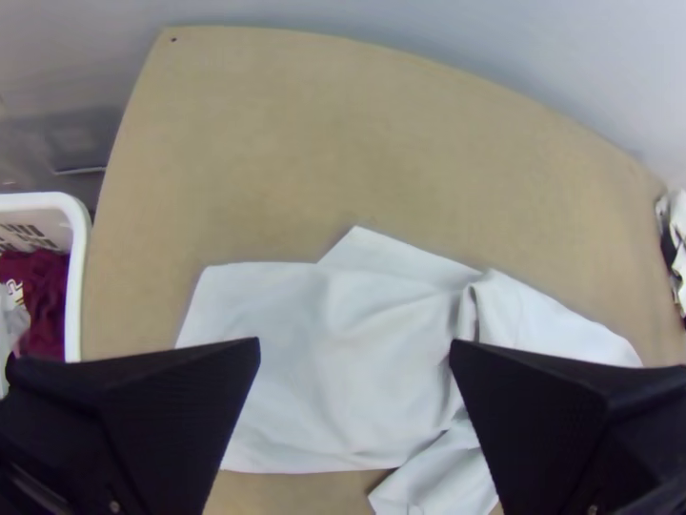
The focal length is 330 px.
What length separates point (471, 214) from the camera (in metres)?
0.33

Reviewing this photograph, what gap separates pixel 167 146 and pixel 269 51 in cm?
16.2

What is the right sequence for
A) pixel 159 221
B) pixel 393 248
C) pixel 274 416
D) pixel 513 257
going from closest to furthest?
pixel 274 416 < pixel 159 221 < pixel 393 248 < pixel 513 257

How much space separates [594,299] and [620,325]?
10.0cm

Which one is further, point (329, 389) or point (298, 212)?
point (298, 212)

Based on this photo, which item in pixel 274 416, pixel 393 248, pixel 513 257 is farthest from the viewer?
pixel 513 257

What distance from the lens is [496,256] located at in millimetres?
330

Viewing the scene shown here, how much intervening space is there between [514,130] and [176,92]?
42.5 centimetres

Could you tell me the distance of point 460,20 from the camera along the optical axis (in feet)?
1.10

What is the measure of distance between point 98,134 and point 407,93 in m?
0.55

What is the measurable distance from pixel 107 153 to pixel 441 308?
2.202 feet

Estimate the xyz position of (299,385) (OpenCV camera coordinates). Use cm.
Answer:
(-3.2, 9.4, 22.7)

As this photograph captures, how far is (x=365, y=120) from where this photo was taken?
324 mm

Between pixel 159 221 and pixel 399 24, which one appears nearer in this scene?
pixel 159 221

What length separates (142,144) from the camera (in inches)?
10.20

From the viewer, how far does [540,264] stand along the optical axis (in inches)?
13.68

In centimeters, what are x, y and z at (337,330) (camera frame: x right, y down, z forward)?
(-0.4, 5.3, 23.4)

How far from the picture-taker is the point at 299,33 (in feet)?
1.09

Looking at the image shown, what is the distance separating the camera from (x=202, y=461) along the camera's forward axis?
67 mm

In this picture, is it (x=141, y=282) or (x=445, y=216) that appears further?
(x=445, y=216)

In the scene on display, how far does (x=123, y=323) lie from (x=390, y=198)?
26.7 cm

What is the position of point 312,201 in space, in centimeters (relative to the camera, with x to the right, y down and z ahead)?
(-2.7, -5.0, 29.0)

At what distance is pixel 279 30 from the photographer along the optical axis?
1.074 feet
